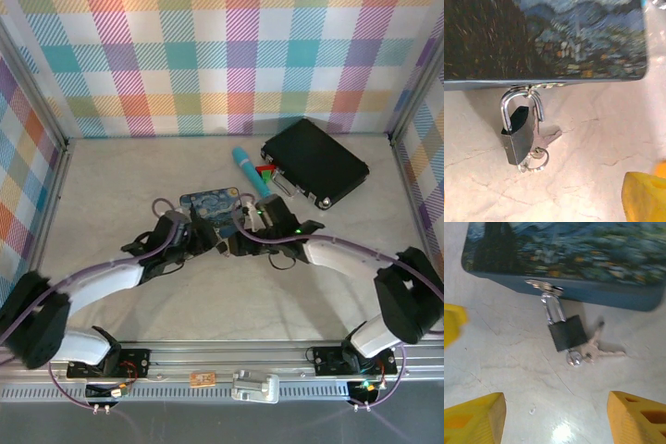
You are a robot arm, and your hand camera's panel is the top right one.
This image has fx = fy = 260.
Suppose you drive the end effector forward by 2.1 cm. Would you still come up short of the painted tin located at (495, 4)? yep
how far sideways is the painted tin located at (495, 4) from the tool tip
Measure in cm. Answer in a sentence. Measured left/right from the fingertips, the painted tin located at (495, 4) sits 1.5 cm left.
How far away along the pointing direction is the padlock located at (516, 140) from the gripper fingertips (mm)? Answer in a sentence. Only counting the approach direction, the padlock located at (516, 140) is forward of the fingertip plane by 69 mm.
